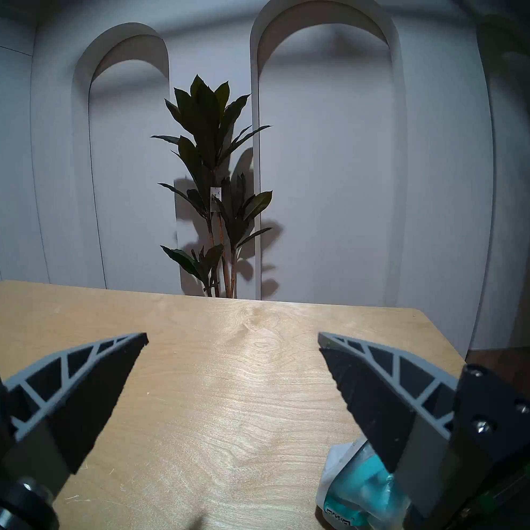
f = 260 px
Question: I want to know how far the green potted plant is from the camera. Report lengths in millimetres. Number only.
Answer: 1405

